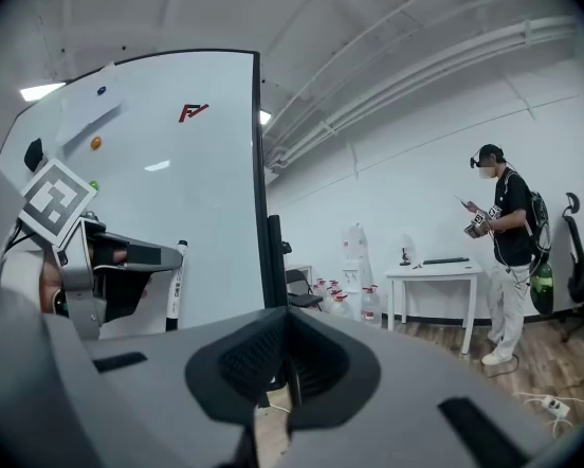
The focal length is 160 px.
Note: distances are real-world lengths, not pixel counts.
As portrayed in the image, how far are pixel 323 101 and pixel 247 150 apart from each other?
2723 millimetres

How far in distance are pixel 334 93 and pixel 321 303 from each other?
3.382 meters

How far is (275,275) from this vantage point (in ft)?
0.892

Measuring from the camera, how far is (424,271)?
4.234ft

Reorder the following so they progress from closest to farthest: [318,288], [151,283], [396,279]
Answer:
[151,283]
[396,279]
[318,288]

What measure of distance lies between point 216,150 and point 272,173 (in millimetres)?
3384

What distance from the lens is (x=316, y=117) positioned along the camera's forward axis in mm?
2524

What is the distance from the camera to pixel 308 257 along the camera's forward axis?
316.2 centimetres

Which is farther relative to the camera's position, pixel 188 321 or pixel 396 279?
pixel 396 279

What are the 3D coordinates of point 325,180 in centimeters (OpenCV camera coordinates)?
(61.9, -98.4, 283.3)

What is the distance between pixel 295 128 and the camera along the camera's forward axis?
258.2 centimetres

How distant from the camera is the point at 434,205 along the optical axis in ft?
5.049

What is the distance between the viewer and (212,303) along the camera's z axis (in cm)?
23.8

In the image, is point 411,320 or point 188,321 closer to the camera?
point 188,321

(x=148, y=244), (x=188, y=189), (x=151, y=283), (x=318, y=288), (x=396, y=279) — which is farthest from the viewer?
(x=318, y=288)

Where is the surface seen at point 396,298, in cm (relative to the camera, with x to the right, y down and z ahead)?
(140.2, 86.7, 187.4)

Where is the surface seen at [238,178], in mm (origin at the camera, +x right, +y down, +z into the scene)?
(-100, -104, 279)

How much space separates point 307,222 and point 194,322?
3.027 metres

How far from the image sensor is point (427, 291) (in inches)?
63.15

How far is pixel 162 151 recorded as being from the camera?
0.234 m

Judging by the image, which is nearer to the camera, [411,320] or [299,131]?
[411,320]

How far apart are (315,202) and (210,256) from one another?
2.907 meters

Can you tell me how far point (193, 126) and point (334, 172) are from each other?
9.009 ft
